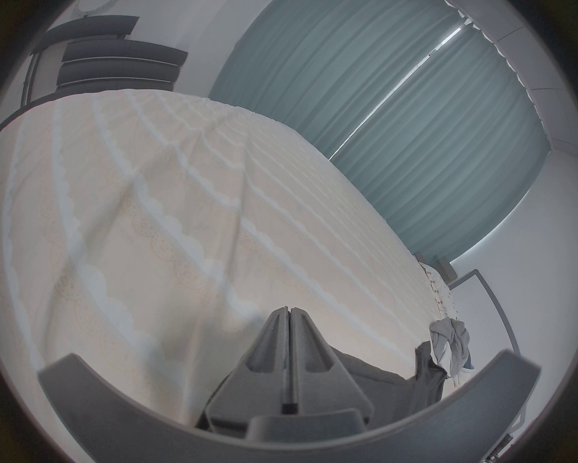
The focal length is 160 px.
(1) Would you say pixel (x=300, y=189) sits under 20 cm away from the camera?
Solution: No
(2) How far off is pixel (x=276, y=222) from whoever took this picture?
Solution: Approximately 21.8 cm
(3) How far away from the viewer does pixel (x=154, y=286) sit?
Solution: Approximately 8.7 cm
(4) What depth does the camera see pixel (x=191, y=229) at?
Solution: Approximately 13.2 cm
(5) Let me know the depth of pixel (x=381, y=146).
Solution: Approximately 112.5 cm
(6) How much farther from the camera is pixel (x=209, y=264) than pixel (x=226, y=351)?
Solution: Approximately 3.1 cm
